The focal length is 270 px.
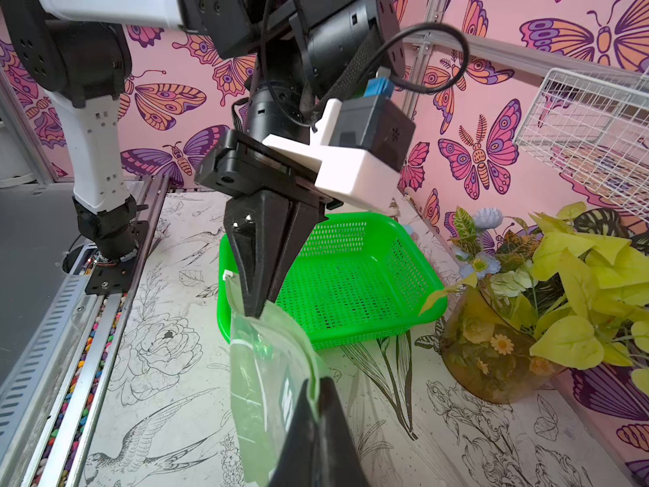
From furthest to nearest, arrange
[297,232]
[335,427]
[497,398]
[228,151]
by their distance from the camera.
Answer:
[497,398] > [297,232] > [228,151] > [335,427]

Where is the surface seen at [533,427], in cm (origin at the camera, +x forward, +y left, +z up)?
(43.2, -31.9, -26.2)

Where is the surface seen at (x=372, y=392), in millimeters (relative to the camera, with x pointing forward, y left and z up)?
(440, -74, -220)

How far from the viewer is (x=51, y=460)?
336 mm

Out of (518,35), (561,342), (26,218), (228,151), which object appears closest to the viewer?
(228,151)

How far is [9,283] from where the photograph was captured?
0.492 metres

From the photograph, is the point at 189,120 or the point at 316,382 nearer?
the point at 316,382

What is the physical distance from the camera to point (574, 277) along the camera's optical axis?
0.905ft

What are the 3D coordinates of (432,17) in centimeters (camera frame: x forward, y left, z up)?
(71.4, -28.1, 55.1)

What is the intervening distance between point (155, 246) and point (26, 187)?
17.24 inches

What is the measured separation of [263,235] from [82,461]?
1.333 ft

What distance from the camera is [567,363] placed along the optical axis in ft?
0.847

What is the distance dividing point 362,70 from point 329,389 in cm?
17.6

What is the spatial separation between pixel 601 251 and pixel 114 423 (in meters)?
0.625

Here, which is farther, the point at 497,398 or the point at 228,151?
the point at 497,398

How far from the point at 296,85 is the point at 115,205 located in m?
0.445

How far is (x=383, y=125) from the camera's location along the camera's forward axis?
12.3 centimetres

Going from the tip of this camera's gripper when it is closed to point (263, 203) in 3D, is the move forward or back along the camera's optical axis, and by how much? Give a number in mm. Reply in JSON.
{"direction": "forward", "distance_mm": 78}

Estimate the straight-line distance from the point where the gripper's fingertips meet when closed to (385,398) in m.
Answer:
0.396

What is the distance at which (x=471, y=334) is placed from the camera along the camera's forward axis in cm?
42.9

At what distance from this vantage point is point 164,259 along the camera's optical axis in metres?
0.588

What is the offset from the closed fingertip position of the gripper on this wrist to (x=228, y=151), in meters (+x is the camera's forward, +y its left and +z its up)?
(0.068, 0.057, 0.101)

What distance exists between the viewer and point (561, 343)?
263 mm

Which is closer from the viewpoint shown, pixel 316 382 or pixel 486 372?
pixel 316 382

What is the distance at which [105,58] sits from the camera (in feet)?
1.052

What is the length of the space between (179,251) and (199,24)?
500 mm

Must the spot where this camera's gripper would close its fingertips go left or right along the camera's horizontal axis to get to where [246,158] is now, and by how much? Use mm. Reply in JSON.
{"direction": "left", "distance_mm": 46}
